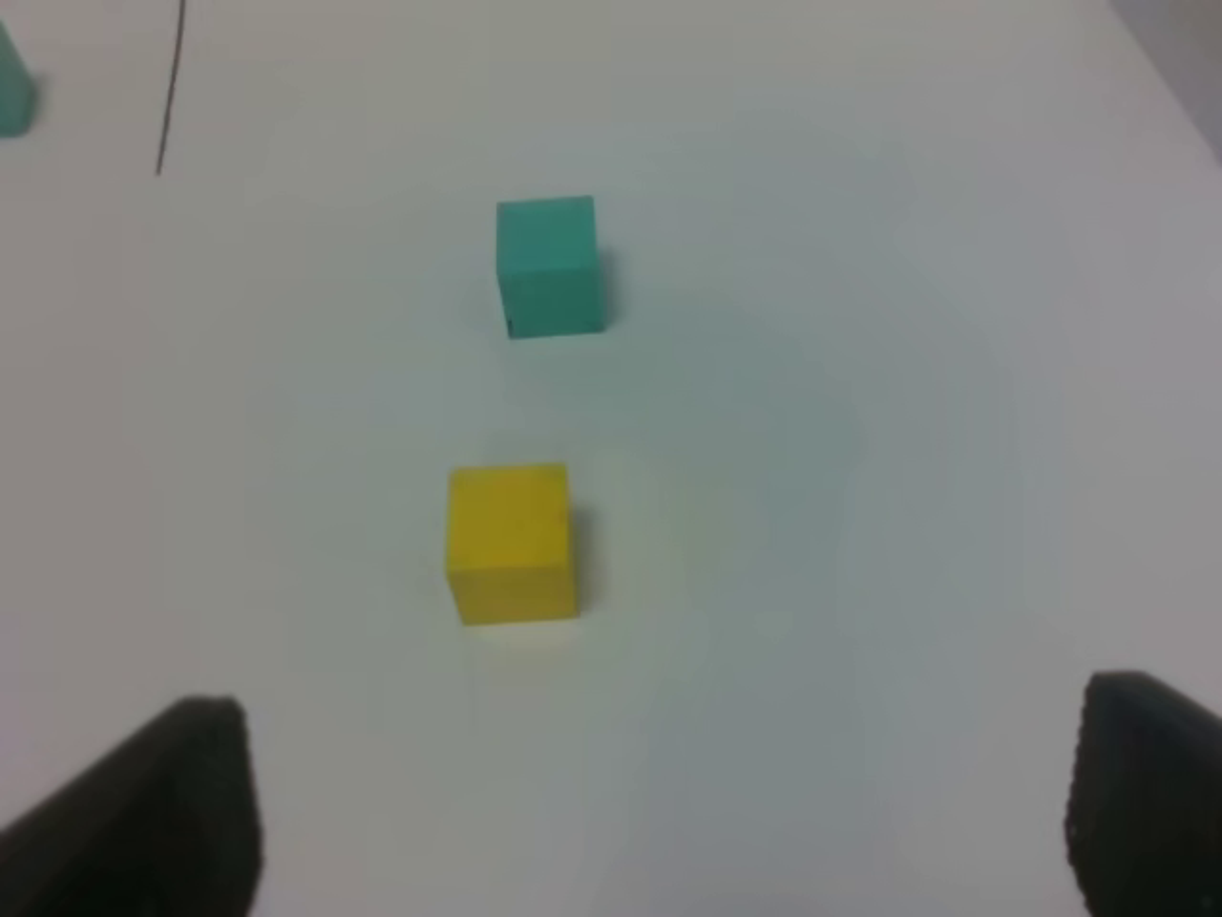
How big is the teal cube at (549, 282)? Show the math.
True size ≈ 5.2 cm
Edge pixels: (543, 201), (554, 335)
Size in pixels = √((554 − 543)² + (335 − 201)²) = 134 px
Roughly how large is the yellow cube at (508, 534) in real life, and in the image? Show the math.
True size ≈ 5.2 cm
Edge pixels: (504, 468), (514, 622)
Size in pixels = √((514 − 504)² + (622 − 468)²) = 154 px
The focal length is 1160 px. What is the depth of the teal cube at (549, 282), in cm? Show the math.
Distance = focal length × true size / size in pixels = 1160 × 5.2 / 134 = 45.0 cm
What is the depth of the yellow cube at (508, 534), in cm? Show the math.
Distance = focal length × true size / size in pixels = 1160 × 5.2 / 154 = 39.2 cm
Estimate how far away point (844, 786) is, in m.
0.354
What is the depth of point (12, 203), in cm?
52.8
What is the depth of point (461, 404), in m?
0.451
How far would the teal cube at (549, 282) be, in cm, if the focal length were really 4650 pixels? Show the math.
Distance = focal length × true size / size in pixels = 4650 × 5.2 / 134 = 180.4 cm
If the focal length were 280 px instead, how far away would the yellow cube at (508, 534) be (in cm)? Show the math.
Distance = focal length × true size / size in pixels = 280 × 5.2 / 154 = 9.5 cm
